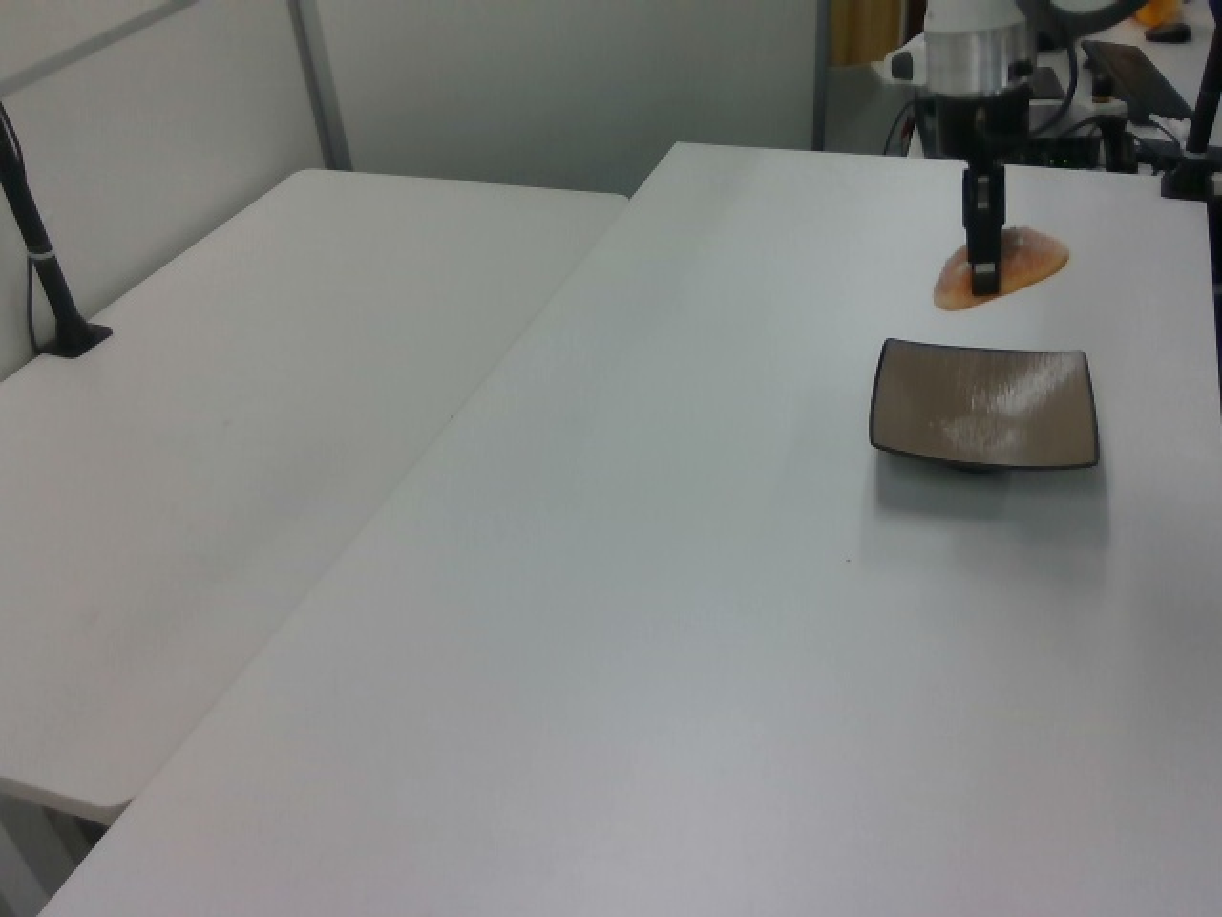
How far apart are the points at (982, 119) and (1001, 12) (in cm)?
8.3
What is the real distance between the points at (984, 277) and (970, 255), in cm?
3.6
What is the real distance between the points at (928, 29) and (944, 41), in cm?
2.0
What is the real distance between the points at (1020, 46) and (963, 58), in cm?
4.5
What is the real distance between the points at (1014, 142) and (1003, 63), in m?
0.069
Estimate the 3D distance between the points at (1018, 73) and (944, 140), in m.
0.079
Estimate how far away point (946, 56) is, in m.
0.936
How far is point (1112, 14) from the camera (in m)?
0.806
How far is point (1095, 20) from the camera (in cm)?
81.0
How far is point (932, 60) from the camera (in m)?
0.951
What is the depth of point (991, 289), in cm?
102.9
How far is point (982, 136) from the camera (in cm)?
95.8
